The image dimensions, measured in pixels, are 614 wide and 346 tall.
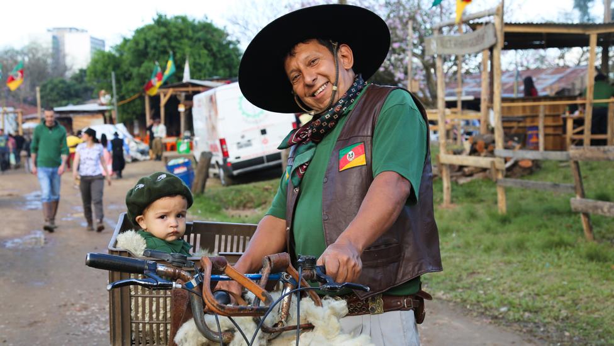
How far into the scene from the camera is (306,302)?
6.54ft

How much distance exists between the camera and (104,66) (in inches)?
1481

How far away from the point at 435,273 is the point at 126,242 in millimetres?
4297

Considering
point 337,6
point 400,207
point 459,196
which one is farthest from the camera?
point 459,196

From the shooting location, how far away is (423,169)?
2.29 m

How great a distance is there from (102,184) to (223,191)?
12.4ft

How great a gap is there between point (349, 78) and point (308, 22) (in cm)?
28

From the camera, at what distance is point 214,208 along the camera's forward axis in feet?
40.9

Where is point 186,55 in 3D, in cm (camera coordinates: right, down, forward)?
(-677, -661, 3578)

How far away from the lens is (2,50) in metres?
73.8

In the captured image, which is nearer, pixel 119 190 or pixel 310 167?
pixel 310 167

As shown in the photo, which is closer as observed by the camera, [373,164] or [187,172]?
[373,164]

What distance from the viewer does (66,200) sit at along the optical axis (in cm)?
1501

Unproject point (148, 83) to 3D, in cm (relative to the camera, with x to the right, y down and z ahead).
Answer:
(-738, -417, 2970)

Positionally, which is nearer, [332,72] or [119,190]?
[332,72]

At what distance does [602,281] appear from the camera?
20.3 feet

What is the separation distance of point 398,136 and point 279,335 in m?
0.78

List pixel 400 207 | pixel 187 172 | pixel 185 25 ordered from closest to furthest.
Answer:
pixel 400 207 → pixel 187 172 → pixel 185 25

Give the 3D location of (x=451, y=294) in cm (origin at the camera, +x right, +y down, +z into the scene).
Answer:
(144, 121, 635)

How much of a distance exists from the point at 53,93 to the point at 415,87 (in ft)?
144

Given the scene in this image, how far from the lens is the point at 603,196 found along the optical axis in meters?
9.72

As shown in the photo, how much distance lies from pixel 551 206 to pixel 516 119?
5.13m

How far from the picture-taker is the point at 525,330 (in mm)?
5281
